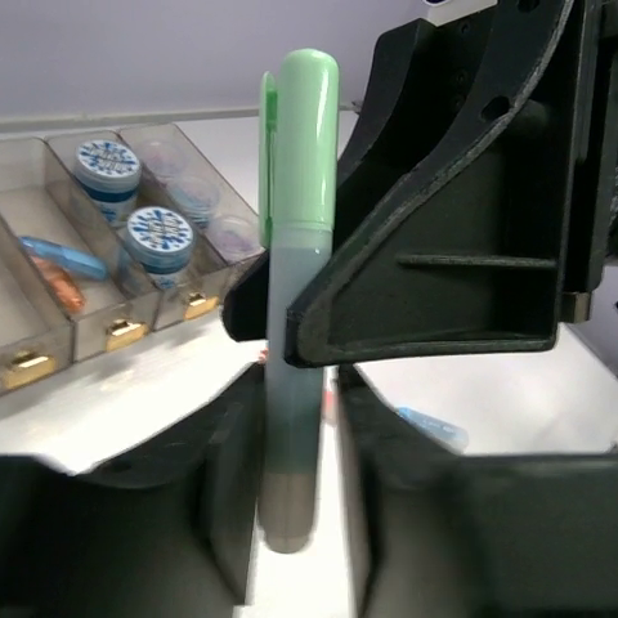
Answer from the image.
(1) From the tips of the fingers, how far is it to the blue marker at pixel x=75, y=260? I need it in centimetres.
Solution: Approximately 39.1 cm.
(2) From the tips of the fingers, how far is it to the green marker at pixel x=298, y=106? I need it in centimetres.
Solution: Approximately 7.3 cm.
